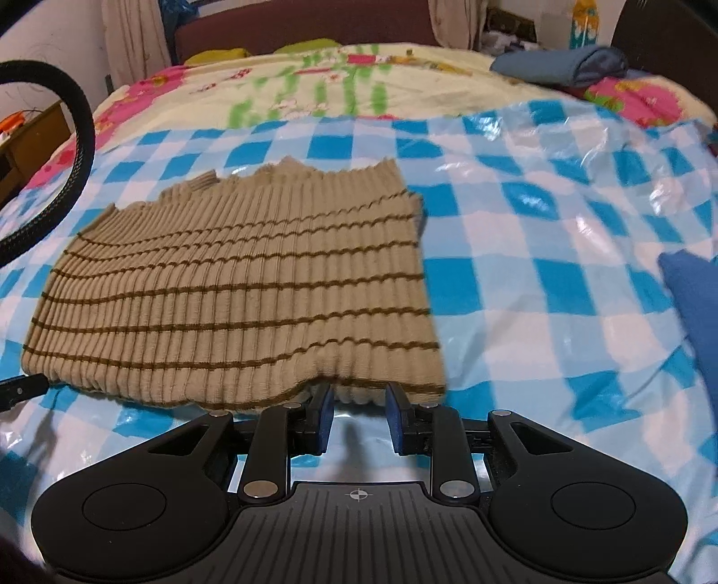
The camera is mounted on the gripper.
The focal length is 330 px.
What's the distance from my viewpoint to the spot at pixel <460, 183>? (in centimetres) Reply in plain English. It's about 32.7 centimetres away.
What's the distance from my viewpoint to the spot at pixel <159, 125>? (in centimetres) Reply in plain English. It's about 48.6 centimetres away.
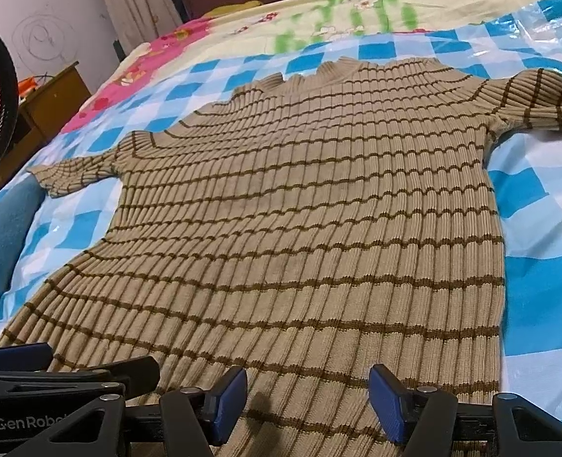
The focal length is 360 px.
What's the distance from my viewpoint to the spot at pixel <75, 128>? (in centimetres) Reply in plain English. It's about 88.2 centimetres away.
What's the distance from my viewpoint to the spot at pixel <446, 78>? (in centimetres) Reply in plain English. It's about 36.2 centimetres away.
